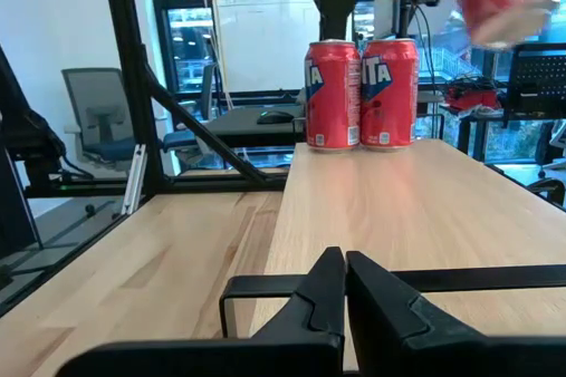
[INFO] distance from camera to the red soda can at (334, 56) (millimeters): 385
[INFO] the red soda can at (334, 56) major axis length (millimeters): 119
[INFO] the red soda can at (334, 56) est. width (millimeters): 60
